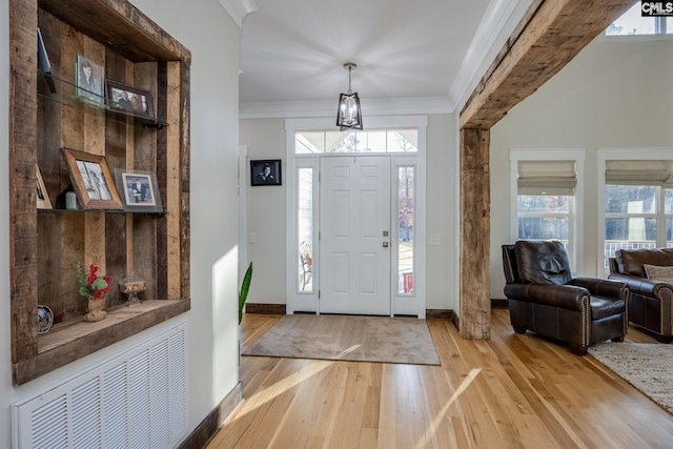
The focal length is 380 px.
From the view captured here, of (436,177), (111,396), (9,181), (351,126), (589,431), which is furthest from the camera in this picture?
(436,177)

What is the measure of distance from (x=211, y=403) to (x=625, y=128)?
583 cm

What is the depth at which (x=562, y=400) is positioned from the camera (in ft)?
8.10

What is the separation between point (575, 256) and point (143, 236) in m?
5.28

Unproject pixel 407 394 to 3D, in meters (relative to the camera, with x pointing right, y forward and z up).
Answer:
(0.48, 2.56, -1.15)

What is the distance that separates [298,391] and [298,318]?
6.19 feet

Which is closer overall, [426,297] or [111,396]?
[111,396]

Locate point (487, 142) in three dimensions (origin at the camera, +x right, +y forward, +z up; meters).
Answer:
(1.47, 3.71, 0.80)

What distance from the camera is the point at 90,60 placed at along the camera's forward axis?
59.3 inches

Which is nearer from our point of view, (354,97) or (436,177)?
(354,97)

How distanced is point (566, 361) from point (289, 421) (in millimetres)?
2353

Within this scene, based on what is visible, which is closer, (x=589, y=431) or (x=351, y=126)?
(x=589, y=431)

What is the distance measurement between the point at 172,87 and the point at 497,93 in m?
2.10

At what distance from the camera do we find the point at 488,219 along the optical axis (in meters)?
3.70

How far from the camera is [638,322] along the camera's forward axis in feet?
12.7

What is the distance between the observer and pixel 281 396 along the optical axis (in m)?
2.54

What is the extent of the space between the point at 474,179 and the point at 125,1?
3.16m

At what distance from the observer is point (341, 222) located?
4621mm

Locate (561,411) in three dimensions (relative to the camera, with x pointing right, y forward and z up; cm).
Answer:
(137, 232, -115)

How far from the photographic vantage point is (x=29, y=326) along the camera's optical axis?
104cm

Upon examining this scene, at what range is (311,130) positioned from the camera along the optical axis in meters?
4.64

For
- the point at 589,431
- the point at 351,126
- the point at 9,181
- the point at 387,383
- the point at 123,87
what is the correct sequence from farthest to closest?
the point at 351,126
the point at 387,383
the point at 589,431
the point at 123,87
the point at 9,181

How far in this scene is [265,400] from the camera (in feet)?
8.20
